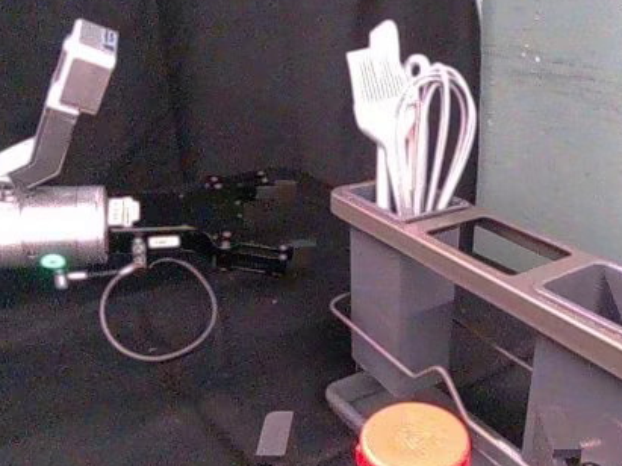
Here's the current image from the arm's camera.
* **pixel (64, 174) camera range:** 811 mm.
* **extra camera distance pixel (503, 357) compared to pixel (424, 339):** 119 mm.
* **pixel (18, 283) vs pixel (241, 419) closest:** Pixel (241, 419).
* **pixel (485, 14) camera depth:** 923 mm.
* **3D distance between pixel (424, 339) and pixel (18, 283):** 440 mm.
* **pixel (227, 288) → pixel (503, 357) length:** 264 mm.
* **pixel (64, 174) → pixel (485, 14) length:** 670 mm.
